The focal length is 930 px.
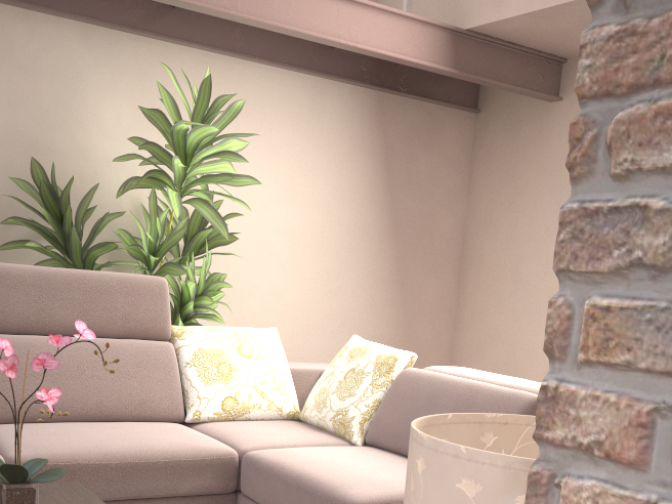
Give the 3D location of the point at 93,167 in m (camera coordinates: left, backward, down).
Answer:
(1.13, -4.71, -0.37)

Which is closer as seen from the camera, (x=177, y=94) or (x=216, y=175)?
(x=216, y=175)

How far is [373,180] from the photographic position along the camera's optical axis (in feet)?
18.1

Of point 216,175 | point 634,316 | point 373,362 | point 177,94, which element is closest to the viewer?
point 634,316

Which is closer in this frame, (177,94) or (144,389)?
(144,389)

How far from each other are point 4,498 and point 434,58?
3.36m

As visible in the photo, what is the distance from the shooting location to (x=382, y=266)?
555cm

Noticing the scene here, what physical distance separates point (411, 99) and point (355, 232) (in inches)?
32.0

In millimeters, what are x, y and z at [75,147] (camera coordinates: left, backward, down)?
(1200, -4671, -454)

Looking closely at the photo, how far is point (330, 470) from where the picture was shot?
2.96 m

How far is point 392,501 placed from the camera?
270 cm

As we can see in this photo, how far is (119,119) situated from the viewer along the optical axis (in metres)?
4.78

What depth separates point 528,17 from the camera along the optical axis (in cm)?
457

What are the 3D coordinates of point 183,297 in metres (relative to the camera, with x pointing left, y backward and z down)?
(0.69, -4.36, 0.21)

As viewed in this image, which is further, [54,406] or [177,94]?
[177,94]

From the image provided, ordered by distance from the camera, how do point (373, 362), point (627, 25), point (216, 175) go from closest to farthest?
point (627, 25) → point (373, 362) → point (216, 175)

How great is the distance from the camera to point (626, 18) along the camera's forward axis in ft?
2.69

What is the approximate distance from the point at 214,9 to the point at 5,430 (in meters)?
1.96

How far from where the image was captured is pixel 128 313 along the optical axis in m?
3.82

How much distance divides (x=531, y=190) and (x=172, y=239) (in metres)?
2.17

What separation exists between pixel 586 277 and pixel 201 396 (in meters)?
3.09

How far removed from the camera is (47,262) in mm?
4381

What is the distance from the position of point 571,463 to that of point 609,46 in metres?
0.35
